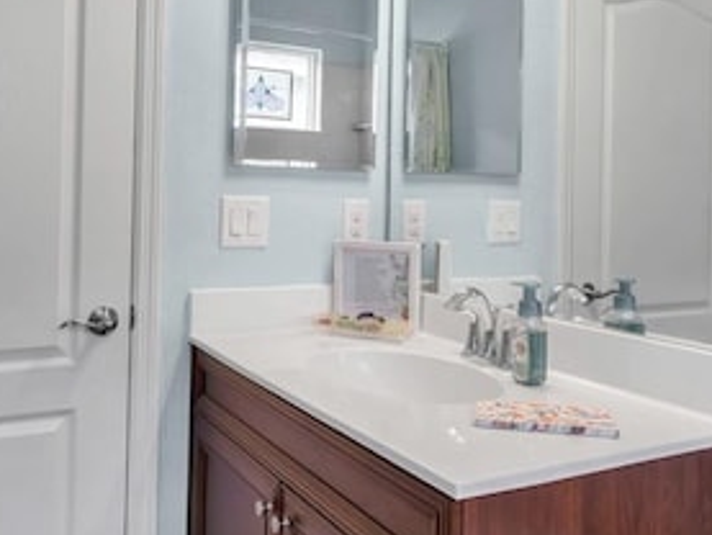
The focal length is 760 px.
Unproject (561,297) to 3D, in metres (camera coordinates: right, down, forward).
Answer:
(0.40, 0.05, 1.53)

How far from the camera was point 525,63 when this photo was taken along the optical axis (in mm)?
1626

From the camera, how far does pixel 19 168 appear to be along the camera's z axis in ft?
5.07

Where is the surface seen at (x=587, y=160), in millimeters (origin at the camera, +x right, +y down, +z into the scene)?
(440, -209, 1475)

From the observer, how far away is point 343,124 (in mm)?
1926

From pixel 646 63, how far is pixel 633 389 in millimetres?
568

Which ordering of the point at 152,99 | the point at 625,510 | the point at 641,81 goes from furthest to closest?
1. the point at 152,99
2. the point at 641,81
3. the point at 625,510

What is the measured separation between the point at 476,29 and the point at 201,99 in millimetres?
663

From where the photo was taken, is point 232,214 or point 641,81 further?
point 232,214

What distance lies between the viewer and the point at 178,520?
183cm

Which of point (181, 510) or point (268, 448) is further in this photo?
point (181, 510)

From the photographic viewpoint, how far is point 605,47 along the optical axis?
142 cm

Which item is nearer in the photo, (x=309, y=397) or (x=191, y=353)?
(x=309, y=397)

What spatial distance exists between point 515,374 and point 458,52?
78cm

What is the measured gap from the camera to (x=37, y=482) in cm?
164

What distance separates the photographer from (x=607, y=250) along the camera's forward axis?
1.44 m

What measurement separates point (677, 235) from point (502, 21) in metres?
0.65

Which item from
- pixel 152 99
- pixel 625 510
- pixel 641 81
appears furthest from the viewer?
pixel 152 99

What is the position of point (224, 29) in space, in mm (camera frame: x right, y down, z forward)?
(-315, -571, 1757)

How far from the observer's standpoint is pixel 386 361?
1.69 metres

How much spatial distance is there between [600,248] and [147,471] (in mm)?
1094

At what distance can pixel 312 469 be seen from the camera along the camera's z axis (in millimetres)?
1296

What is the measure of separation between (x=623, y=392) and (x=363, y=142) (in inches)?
35.6
